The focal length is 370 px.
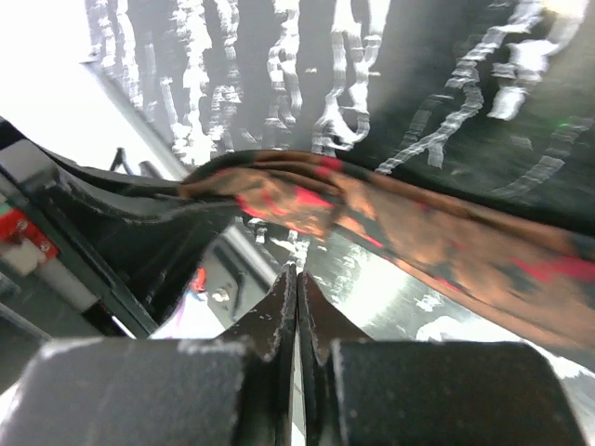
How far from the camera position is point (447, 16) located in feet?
0.43

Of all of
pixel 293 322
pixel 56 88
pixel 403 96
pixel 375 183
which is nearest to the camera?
pixel 293 322

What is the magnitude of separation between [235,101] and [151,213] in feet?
0.44

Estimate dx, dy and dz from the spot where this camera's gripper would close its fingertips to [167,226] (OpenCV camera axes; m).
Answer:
(-0.056, -0.020, 0.008)

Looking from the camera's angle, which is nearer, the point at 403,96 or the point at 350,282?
the point at 403,96

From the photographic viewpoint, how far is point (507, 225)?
14.0cm

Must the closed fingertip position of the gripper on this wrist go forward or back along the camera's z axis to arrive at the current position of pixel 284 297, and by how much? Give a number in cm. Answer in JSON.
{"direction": "back", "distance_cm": 4.3}

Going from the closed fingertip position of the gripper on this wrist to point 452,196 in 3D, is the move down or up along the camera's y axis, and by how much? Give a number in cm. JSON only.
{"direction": "up", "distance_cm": 3.2}

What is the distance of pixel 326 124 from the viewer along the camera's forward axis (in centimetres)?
19.6

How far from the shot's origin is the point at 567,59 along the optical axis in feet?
0.37

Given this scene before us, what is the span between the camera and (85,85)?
0.50 metres

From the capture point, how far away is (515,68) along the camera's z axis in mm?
123

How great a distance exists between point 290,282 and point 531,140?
9.8cm

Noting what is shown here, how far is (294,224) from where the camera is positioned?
0.677ft

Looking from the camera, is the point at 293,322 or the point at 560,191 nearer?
the point at 293,322

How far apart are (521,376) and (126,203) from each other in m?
0.14

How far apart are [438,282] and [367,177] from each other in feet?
0.20

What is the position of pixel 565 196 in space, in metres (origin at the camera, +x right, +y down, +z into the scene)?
(0.092, -0.011, 0.125)

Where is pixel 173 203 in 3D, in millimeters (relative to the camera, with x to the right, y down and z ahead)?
(-59, -11, 169)

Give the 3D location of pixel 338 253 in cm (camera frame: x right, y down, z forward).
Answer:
(2.3, 1.6, 22.6)

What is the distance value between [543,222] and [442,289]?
54 mm

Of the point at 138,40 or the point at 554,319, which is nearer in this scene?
the point at 554,319

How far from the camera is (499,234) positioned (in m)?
0.14

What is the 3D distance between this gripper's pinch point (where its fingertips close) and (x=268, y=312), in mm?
55

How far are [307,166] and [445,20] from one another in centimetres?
8.9

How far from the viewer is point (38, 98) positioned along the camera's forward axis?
19.51 inches

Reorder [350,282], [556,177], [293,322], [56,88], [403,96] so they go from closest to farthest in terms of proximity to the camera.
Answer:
[293,322]
[556,177]
[403,96]
[350,282]
[56,88]
